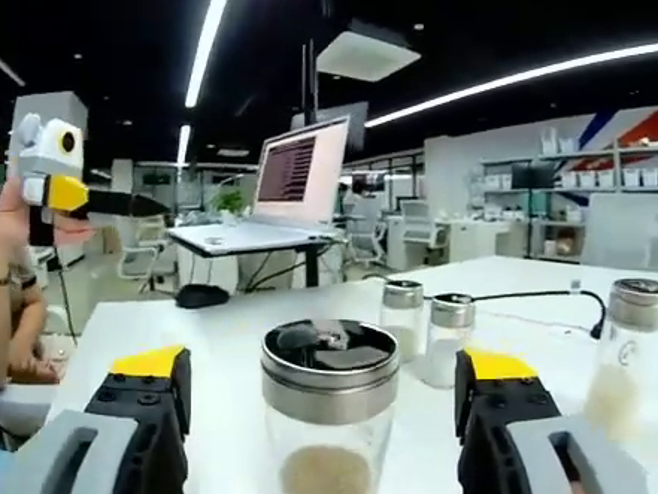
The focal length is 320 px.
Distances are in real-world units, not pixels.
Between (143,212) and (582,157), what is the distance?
534.3 cm

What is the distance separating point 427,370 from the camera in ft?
0.952

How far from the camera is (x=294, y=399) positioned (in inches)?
3.92

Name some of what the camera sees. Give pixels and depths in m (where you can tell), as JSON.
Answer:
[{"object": "taller jar", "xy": [625, 355]}, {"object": "seasoning bottle", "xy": [329, 429], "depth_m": 0.101}]

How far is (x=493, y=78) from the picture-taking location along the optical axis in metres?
3.118

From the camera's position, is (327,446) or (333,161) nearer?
(327,446)

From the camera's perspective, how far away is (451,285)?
67.3cm

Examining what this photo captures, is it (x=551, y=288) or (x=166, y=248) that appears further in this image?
(x=166, y=248)

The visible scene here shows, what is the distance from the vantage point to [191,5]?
6.471 ft

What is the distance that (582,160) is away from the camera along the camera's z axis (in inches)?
139.10

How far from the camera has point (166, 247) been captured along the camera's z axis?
9.296ft

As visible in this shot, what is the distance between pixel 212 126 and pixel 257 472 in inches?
213.48

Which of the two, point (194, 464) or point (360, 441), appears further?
point (194, 464)

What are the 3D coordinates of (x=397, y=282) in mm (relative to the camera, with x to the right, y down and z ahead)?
(78, 42, 353)

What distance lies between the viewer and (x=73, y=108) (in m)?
2.945

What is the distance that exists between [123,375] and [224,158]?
216.10 inches

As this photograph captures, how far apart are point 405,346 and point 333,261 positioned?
184.8cm

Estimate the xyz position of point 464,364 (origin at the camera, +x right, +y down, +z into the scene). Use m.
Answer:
(0.047, 0.042, 0.097)
